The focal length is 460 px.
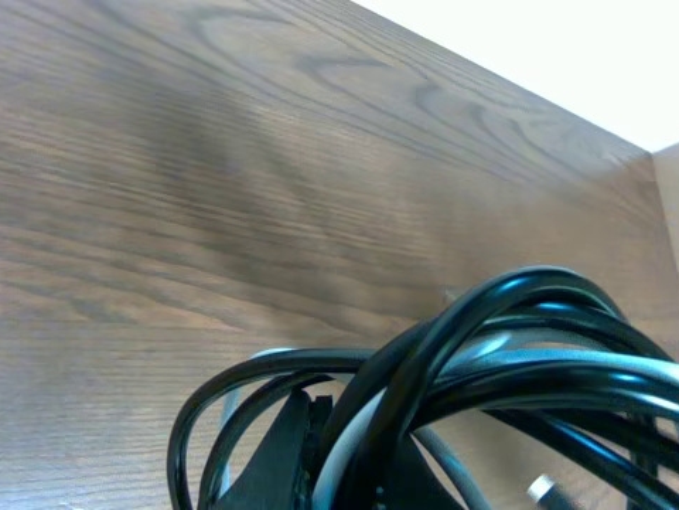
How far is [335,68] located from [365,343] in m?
0.261

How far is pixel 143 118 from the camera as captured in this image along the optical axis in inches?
12.92

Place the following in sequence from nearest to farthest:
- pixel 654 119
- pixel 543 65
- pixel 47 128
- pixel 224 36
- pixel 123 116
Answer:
pixel 47 128
pixel 123 116
pixel 224 36
pixel 543 65
pixel 654 119

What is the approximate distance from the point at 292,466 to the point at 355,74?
0.444 m

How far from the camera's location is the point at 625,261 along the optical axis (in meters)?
0.662

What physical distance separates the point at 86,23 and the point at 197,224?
16.2 centimetres

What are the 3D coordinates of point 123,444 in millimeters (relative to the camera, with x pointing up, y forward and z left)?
(-113, 273, 129)

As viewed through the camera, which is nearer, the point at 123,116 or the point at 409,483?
the point at 409,483

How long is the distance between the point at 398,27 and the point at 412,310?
0.318 m

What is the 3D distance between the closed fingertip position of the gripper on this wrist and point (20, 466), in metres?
0.240

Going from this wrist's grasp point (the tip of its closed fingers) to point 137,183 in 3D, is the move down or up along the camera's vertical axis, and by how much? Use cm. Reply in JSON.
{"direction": "up", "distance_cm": 8.3}

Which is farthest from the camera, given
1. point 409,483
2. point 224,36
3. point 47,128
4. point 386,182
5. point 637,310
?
point 637,310

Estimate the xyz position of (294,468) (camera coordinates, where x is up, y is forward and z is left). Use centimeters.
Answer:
(-3.1, 6.6, 0.6)

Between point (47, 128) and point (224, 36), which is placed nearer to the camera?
point (47, 128)

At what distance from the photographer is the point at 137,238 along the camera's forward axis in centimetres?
30.6

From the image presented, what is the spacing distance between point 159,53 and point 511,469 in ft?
1.569

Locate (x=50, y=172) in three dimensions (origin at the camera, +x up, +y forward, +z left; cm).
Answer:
(5.2, 28.7, 18.2)

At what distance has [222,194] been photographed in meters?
0.347

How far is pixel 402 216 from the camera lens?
44.2 cm

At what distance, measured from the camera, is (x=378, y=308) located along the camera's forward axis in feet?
1.312

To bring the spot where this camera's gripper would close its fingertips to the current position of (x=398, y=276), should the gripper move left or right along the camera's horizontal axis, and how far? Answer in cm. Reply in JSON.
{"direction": "right", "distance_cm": 5.4}

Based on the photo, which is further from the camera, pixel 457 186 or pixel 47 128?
pixel 457 186

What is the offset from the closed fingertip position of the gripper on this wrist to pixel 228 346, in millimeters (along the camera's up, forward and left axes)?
(-30, 226, 77)

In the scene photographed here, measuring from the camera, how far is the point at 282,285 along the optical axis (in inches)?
13.98

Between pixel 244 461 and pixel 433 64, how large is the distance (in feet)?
1.494

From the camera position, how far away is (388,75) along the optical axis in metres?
0.482

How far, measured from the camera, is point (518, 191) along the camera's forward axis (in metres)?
0.559
